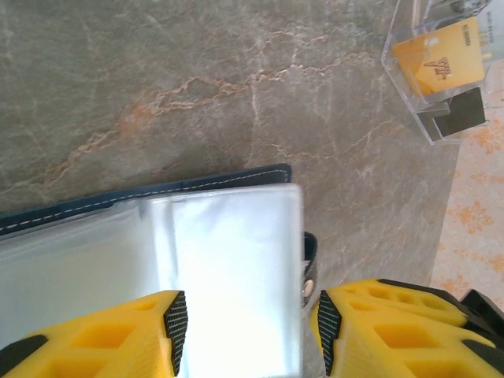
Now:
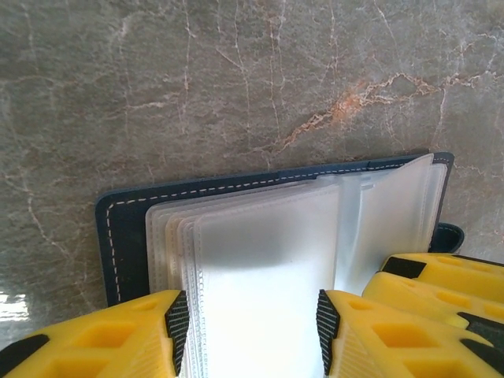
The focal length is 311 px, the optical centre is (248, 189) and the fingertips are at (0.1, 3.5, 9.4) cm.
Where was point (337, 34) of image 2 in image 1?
[97, 44]
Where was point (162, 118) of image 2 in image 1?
out of view
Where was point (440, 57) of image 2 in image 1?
[238, 57]
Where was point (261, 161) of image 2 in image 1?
[32, 196]
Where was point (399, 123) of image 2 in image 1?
[208, 125]
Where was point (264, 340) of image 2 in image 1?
out of view
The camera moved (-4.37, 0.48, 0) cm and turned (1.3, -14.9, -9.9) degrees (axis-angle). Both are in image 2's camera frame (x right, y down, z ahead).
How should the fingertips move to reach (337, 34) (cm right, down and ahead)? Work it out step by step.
Same point in image 1: (97, 44)
Lens distortion: small
With the camera's turn undone = (97, 44) rotated by (-1.3, 14.9, 9.9) degrees = (212, 48)
Disparity in x = 212 - 337 = -125 px
Pixels from centre = 212 - 248 = -36 px
Depth = (focal length × move right - pixels from centre × move ahead) / disparity = (311 × (-4.37) - (-36) × 0) / (-125) = (-1359.07 - 0) / (-125) = -1359.07 / (-125) = 10.9 cm
Right of the camera = (x - centre x) × depth / focal length = (337 - 248) × 10.9 / 311 = 3.1 cm
Down from the camera = (y - centre y) × depth / focal length = (34 - 189) × 10.9 / 311 = -5.4 cm
Offset = (right, down, depth) - fingertips = (3.1, -5.4, 10.9) - (0.1, 3.5, 9.4) = (3.0, -8.9, 1.5) cm
Between the fingers? no
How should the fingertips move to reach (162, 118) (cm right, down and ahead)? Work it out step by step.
Same point in image 1: out of view, so can't triangulate
Depth ≈ 8.7 cm
Right of the camera = (x - centre x) × depth / focal length = (162 - 248) × 8.7 / 311 = -2.4 cm
Down from the camera = (y - centre y) × depth / focal length = (118 - 189) × 8.7 / 311 = -2.0 cm
Offset = (right, down, depth) - fingertips = (-2.4, -2.0, 8.7) - (0.1, 3.5, 9.4) = (-2.5, -5.5, -0.7) cm
Between the fingers? no
